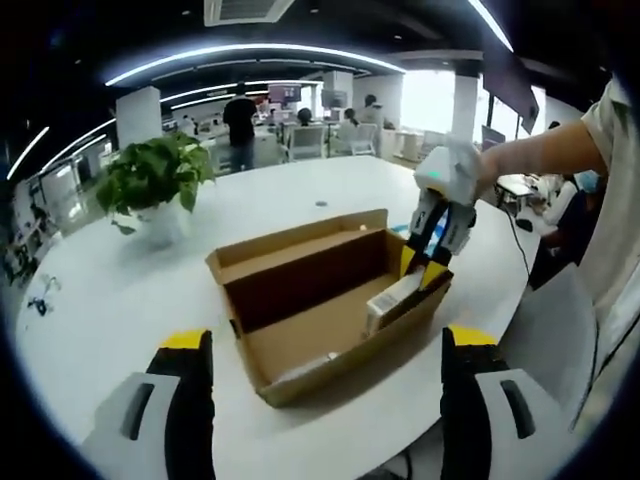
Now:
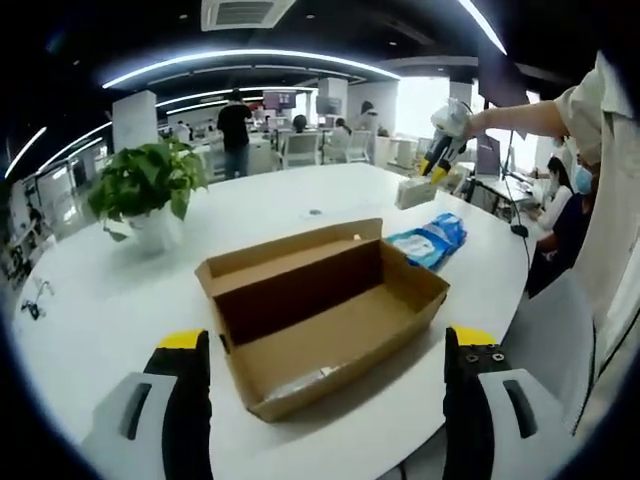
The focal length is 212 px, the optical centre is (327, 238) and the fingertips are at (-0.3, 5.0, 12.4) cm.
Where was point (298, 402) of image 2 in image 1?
[305, 386]
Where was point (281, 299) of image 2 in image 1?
[290, 286]
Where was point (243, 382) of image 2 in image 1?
[252, 366]
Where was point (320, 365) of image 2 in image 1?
[328, 349]
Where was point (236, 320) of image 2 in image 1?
[246, 307]
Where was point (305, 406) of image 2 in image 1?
[312, 390]
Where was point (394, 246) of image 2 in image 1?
[399, 236]
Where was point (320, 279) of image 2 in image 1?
[327, 267]
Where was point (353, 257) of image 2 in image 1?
[359, 246]
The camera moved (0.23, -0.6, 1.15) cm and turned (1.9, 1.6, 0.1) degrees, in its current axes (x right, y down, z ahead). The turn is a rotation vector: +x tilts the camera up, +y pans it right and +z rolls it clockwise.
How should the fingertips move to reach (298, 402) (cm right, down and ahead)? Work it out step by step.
Match in image 1: (305, 386)
Lens distortion: too large to triangulate
Estimated depth ~ 17.2 cm
Right of the camera ~ -3.1 cm
Down from the camera ~ 17.3 cm
From the fingertips = (right, down, depth) - fingertips = (-3.1, 17.3, 17.2) - (-0.3, 5.0, 12.4) = (-2.8, 12.3, 4.8) cm
Between the fingers? no
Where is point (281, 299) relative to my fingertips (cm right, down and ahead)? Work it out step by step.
Match in image 1: (290, 286)
Lens distortion: small
With the camera's turn undone = (290, 286) rotated by (-1.9, -1.6, -0.1) degrees = (284, 294)
Shift in y = 294 - 299 = -5 px, too small to triangulate
Estimated depth ~ 29.3 cm
Right of the camera ~ -6.7 cm
Down from the camera ~ 8.8 cm
From the fingertips = (right, down, depth) - fingertips = (-6.7, 8.8, 29.3) - (-0.3, 5.0, 12.4) = (-6.4, 3.8, 16.9) cm
Between the fingers? no
